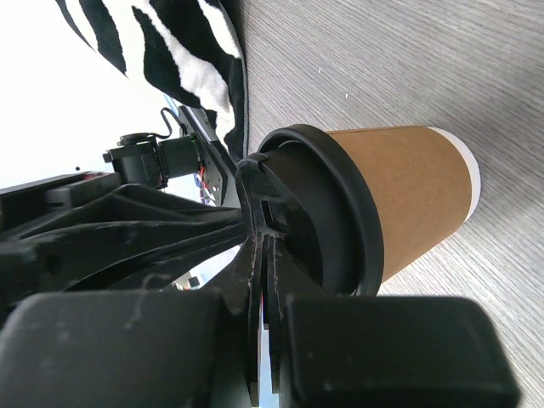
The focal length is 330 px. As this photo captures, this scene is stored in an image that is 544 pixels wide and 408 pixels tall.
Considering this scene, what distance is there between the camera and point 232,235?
18.1 cm

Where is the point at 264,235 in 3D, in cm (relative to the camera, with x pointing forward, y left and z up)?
(15.7, 0.4, -1.5)

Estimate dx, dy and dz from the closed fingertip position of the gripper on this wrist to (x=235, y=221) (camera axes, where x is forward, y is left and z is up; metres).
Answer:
(0.033, 0.018, 0.008)

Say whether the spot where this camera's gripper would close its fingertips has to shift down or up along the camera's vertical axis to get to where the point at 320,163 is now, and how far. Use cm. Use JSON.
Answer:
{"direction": "up", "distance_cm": 3.3}

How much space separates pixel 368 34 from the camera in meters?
0.20

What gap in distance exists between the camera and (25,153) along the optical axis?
72.6 centimetres

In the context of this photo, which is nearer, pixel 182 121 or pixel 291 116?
pixel 291 116

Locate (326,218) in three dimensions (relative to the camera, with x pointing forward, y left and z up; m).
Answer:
(0.117, -0.019, -0.005)

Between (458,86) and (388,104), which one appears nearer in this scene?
(458,86)

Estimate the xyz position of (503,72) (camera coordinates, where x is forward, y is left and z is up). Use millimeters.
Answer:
(144, -101, 57)

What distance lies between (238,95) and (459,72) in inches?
9.86

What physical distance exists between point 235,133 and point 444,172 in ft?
0.94

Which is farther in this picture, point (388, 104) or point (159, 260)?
point (388, 104)

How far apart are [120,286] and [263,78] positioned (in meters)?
0.25

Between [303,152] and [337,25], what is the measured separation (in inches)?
5.44

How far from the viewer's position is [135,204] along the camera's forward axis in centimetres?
17.7

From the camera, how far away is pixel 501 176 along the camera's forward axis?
0.514 feet

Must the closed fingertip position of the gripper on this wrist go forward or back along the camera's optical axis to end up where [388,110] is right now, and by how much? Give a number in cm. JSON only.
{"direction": "forward", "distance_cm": 5.6}

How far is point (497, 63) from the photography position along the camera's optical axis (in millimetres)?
145

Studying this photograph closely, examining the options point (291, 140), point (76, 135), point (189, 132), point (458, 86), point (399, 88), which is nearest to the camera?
point (291, 140)

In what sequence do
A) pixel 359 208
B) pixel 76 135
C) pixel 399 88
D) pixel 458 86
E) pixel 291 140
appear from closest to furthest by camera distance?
pixel 359 208 → pixel 291 140 → pixel 458 86 → pixel 399 88 → pixel 76 135

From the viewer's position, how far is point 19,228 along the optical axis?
12.3 centimetres

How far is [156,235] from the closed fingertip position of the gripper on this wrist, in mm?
51

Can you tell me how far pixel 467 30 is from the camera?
15.3 centimetres

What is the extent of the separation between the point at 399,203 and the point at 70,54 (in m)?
0.74

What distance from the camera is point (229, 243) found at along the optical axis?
182mm

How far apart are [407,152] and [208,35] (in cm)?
28.1
